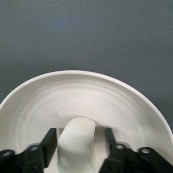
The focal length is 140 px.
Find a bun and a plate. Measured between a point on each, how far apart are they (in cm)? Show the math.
Bun: at (76, 143), depth ≈ 12.9 cm
Plate: at (81, 94), depth ≈ 15.2 cm
Gap across the image ≈ 4.5 cm
Depth gap = 15.2 − 12.9 = 2.3 cm
Straight-line distance = √(gap across the image² + depth gap²) = √(4.5² + 2.3²) = 5.1 cm
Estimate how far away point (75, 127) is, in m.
0.141
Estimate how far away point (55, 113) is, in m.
0.164
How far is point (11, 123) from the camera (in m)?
0.165
